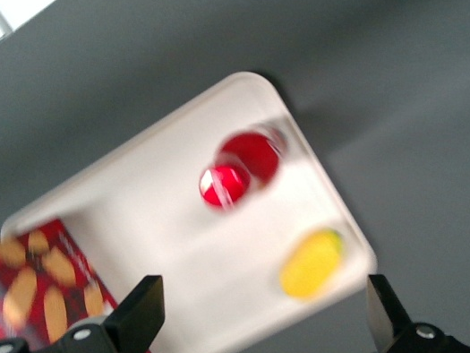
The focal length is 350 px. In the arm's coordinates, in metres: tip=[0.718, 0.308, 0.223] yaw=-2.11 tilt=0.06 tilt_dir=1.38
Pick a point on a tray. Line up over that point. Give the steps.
Tray: at (172, 243)
Where the gripper would land: (287, 180)
Offset right in the image: about -0.134 m
Offset up in the image: about -0.072 m
Image right, in the arm's axes = (cos(yaw), sin(yaw)) = (cos(-2.11), sin(-2.11)) = (-0.513, -0.858)
Image up, in the arm's axes = (-sin(yaw), cos(yaw)) = (0.858, -0.513)
Move = offset right * image right + offset up * image up = -0.134 * (-0.513, -0.858) + (-0.072) * (0.858, -0.513) = (0.007, 0.152) m
New position = tip + move = (0.718, 0.308) + (0.007, 0.152) = (0.725, 0.460) m
Distance to move = sqrt(0.007^2 + 0.152^2) = 0.152 m
Lined up to begin with (within 0.02 m)? 0.152 >= 0.02, so no
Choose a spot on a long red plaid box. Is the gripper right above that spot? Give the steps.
Long red plaid box: at (42, 283)
Where the gripper would land: (287, 180)
Offset right in the image: about -0.240 m
Offset up in the image: about -0.086 m
Image right, in the arm's axes = (cos(yaw), sin(yaw)) = (cos(-2.11), sin(-2.11)) = (-0.513, -0.858)
Image up, in the arm's axes = (-sin(yaw), cos(yaw)) = (0.858, -0.513)
Move = offset right * image right + offset up * image up = -0.240 * (-0.513, -0.858) + (-0.086) * (0.858, -0.513) = (0.049, 0.250) m
New position = tip + move = (0.718, 0.308) + (0.049, 0.250) = (0.767, 0.558) m
Distance to move = sqrt(0.049^2 + 0.250^2) = 0.255 m
Lined up (within 0.02 m)? 0.255 >= 0.02, so no
